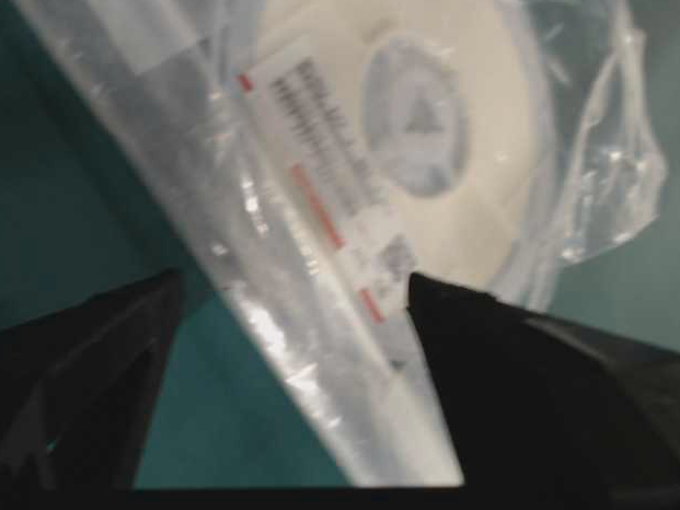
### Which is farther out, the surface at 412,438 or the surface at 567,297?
The surface at 567,297.

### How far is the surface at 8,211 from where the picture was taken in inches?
About 6.6 inches.

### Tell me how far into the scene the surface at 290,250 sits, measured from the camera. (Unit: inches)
About 9.0 inches.

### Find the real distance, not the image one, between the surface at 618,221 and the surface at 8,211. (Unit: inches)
About 12.6 inches.

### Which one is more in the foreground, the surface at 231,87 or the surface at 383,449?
The surface at 231,87.

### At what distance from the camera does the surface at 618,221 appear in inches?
About 15.2 inches.

